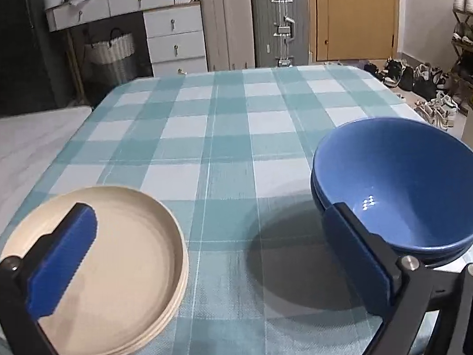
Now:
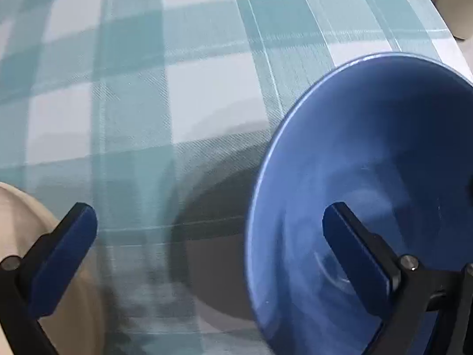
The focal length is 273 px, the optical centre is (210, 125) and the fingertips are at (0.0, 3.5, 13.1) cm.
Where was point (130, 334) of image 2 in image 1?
[202, 320]
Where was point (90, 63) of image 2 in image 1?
[199, 154]
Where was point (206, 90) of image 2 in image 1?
[278, 174]
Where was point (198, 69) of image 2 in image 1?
[273, 164]
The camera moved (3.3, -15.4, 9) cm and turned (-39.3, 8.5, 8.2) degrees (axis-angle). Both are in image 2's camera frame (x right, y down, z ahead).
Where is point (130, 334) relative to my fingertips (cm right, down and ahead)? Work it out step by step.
In image 1: (202, 320)
Lens distortion: too large to triangulate
Estimated depth ≈ 16.2 cm
Right of the camera ≈ -6.3 cm
Down from the camera ≈ 16.7 cm
Offset = (right, down, depth) − fingertips = (-6.3, 16.7, 16.2) − (0.0, 3.5, 13.1) = (-6.3, 13.2, 3.1) cm
Between the fingers? no
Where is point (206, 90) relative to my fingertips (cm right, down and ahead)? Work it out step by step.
In image 1: (278, 174)
Lens distortion: small
Without the rotation = (278, 174) rotated by (39.3, -8.5, -8.2) degrees = (233, -34)
Shift in y = -34 − 90 = -124 px
Pixels from centre = -34 − 125 = -159 px
Depth = (focal length × move down − pixels from centre × move ahead) / shift = (273 × (-15.4) − (-159) × 9) / (-124) = (-4204.2 − (-1431)) / (-124) = -2773.2 / (-124) = 22.4 cm
Right of the camera = (x − centre x) × depth / focal length = (206 − 210) × 22.4 / 273 = -0.3 cm
Down from the camera = (y − centre y) × depth / focal length = (90 − 125) × 22.4 / 273 = -2.9 cm
Offset = (right, down, depth) − fingertips = (-0.3, -2.9, 22.4) − (0.0, 3.5, 13.1) = (-0.3, -6.4, 9.3) cm
Between the fingers? no
